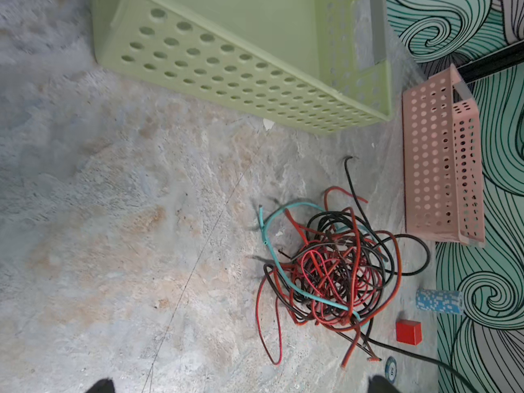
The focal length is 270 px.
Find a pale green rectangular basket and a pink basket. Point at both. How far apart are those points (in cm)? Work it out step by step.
Pale green rectangular basket: pixel (252, 46), depth ≈ 16.5 cm
Pink basket: pixel (442, 129), depth ≈ 47.3 cm
Difference in the image plane ≈ 34.8 cm
Depth difference = 47.3 - 16.5 = 30.8 cm
Distance = sqrt(difference in the image plane^2 + depth difference^2) = sqrt(34.8^2 + 30.8^2) = 46.5 cm
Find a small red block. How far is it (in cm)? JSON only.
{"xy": [409, 328], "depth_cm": 45.5}
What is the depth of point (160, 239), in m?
0.209
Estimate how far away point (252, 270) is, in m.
0.267
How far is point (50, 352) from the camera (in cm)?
16.2
